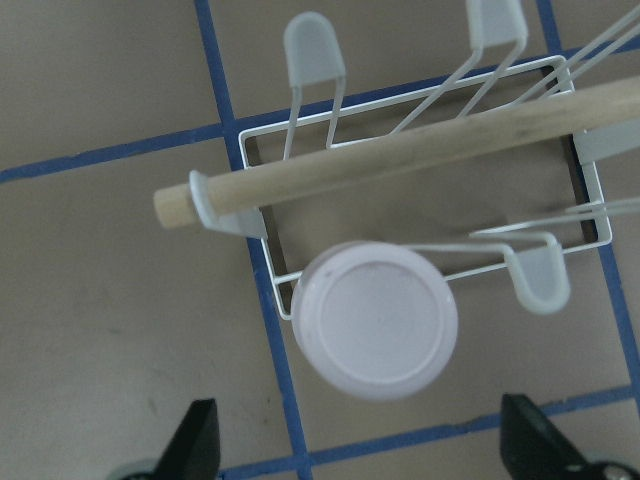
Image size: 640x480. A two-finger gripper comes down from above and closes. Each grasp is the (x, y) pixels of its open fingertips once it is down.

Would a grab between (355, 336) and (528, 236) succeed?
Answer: No

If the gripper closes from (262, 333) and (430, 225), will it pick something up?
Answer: Yes

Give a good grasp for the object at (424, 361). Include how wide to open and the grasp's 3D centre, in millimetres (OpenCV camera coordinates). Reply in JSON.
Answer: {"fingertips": [[288, 365], [449, 256]], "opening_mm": 81, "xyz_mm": [20, 30, 194]}

